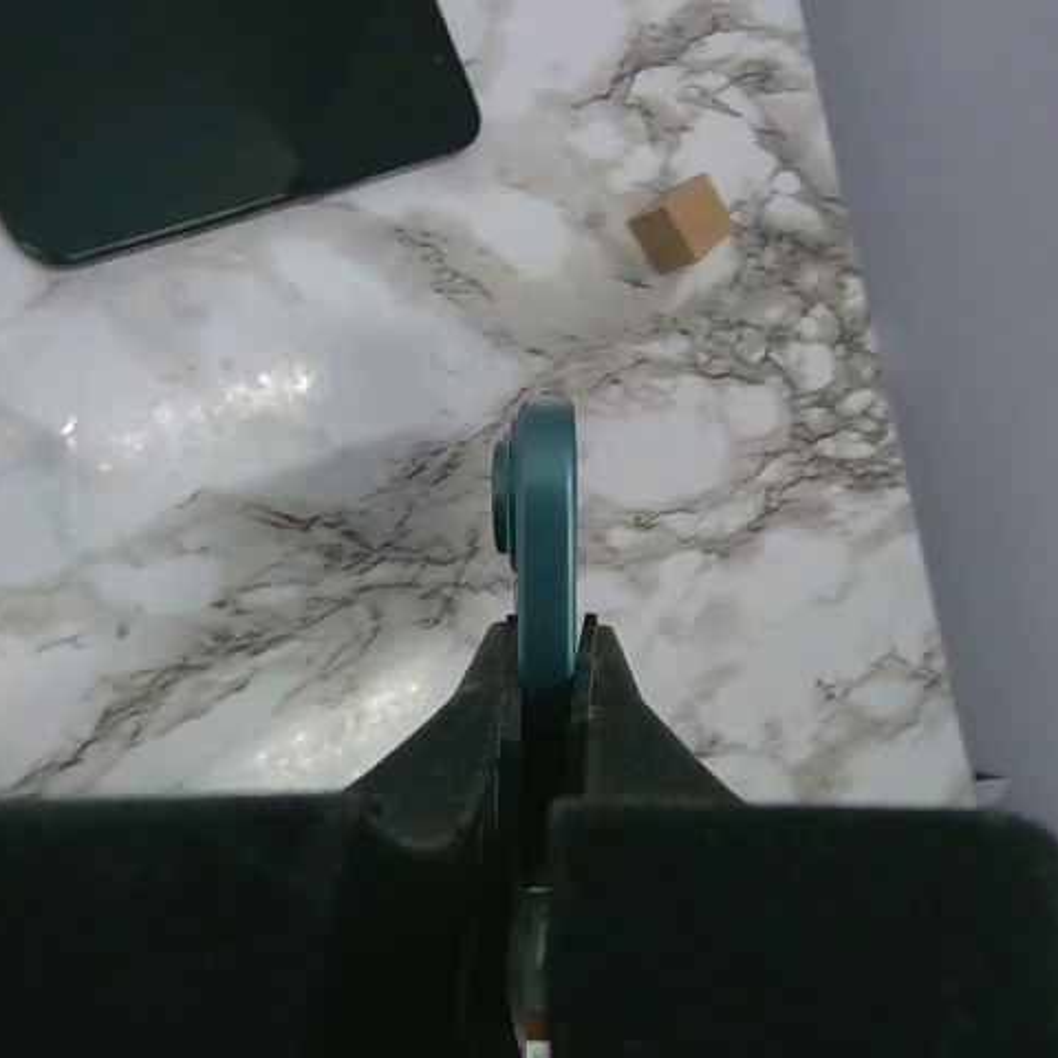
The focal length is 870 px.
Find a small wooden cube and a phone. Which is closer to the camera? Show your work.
Small wooden cube: at (684, 225), depth ≈ 32.1 cm
Phone: at (120, 126), depth ≈ 23.7 cm
Depths: 23.7 < 32.1
Closer to the camera: phone
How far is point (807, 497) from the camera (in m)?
0.394
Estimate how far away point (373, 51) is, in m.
0.273
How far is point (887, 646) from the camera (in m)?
0.429
